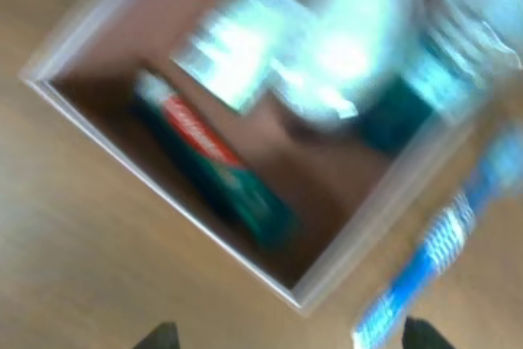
Seen from the reverse side of a transparent slide of this photo, which side of the blue toothbrush at [506, 167] is the toothpaste tube at [228, 183] on: right or left? -> right
A point further along the ray from the toothpaste tube at [228, 183] past the blue toothbrush at [506, 167] lies on which side of the blue toothbrush at [506, 167], left or right? -> right
